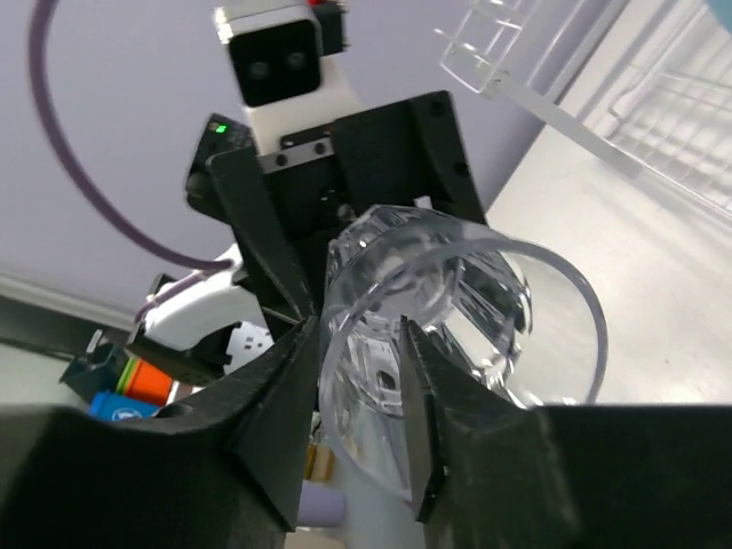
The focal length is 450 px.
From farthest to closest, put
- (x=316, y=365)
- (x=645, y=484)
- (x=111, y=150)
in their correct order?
(x=111, y=150), (x=316, y=365), (x=645, y=484)

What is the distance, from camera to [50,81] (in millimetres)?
596

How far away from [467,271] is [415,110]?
87mm

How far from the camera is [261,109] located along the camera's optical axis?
8.76 inches

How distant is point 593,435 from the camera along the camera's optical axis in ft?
0.105

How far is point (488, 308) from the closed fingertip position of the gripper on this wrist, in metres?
0.058

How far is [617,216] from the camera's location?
0.516 m

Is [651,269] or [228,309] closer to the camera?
[228,309]

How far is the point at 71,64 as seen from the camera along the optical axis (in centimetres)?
58.9

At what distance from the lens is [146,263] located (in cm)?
74.4

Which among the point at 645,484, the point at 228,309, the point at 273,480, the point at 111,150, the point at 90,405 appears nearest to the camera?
the point at 645,484

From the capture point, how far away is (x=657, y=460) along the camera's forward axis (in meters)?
0.031

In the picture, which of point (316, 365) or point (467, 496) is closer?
point (467, 496)

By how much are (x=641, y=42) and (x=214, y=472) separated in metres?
0.695

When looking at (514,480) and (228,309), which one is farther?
(228,309)

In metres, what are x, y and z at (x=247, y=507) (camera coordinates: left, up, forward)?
(0.022, -0.041, 0.077)

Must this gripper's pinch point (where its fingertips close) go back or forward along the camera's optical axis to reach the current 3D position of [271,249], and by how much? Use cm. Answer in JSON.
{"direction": "forward", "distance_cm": 4.2}

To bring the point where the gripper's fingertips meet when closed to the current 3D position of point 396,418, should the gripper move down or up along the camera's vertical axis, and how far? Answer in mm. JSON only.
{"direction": "down", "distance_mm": 34}

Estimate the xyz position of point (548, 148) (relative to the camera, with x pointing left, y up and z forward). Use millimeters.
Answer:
(-264, 189, 681)

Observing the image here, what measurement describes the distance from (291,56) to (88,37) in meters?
0.540

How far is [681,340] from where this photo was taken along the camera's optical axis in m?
0.402

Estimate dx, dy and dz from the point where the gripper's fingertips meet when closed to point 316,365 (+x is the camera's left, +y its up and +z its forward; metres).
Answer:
(0.014, -0.013, 0.001)

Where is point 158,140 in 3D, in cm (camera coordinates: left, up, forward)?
(31.7, 19.3, 65.1)

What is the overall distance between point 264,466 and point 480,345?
0.112 meters

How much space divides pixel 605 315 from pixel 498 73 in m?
0.285

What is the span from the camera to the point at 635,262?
0.473 m

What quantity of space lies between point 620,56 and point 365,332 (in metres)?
0.629
